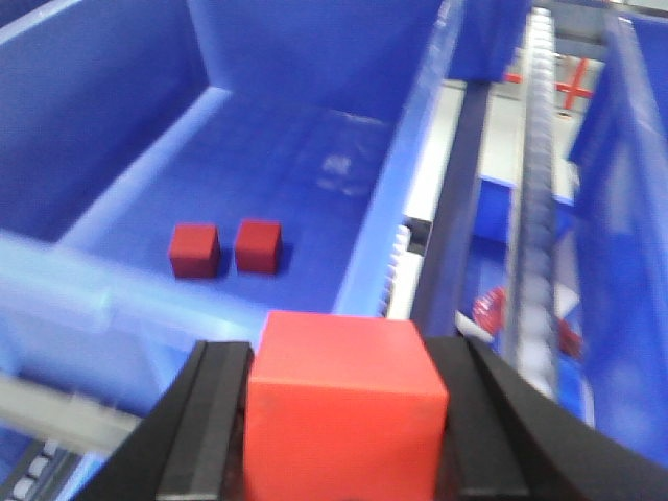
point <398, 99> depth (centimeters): 64
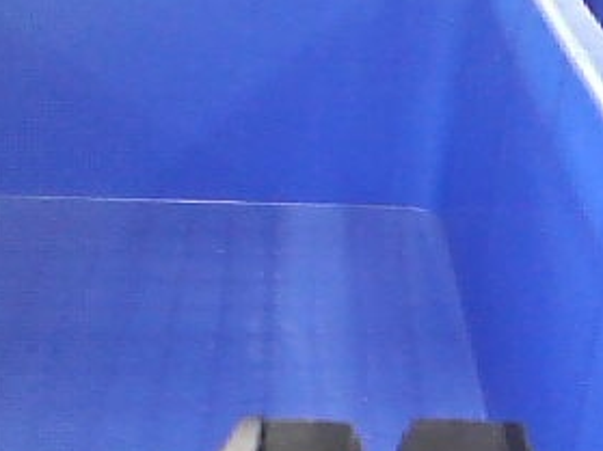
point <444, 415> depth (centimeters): 41
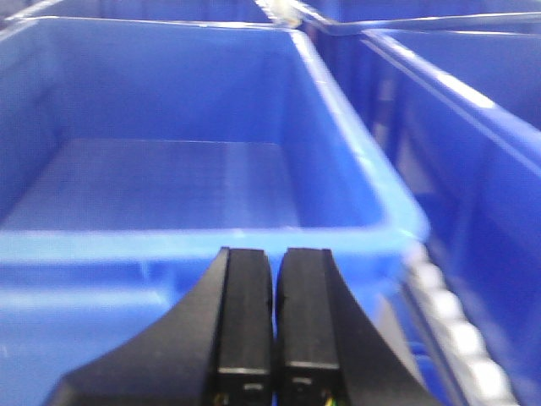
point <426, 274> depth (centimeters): 40
